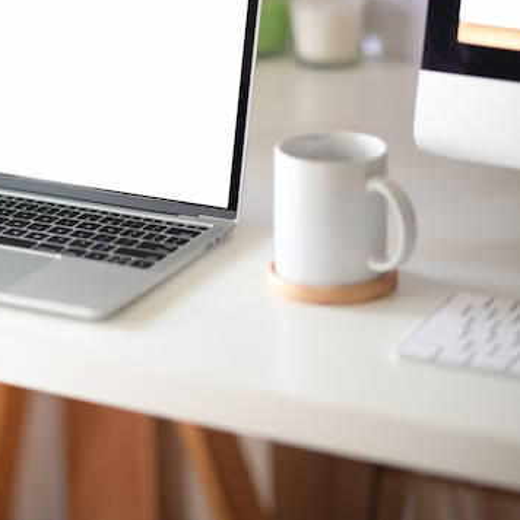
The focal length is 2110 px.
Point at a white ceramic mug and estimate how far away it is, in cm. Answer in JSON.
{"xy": [338, 211], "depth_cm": 140.0}
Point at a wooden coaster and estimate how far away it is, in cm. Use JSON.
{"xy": [333, 291], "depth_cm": 141.4}
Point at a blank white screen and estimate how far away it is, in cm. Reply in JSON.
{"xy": [82, 69], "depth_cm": 158.6}
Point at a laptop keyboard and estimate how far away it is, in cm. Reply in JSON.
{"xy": [25, 224], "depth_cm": 153.4}
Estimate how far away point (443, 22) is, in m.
1.523
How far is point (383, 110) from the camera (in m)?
1.800
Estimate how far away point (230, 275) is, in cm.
146.7
